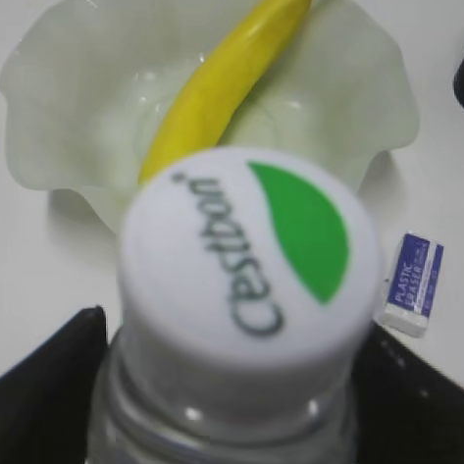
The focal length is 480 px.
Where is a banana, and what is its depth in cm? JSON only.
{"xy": [195, 123], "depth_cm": 25.3}
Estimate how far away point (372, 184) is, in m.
0.280
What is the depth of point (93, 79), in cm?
29.9
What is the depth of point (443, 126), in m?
0.306
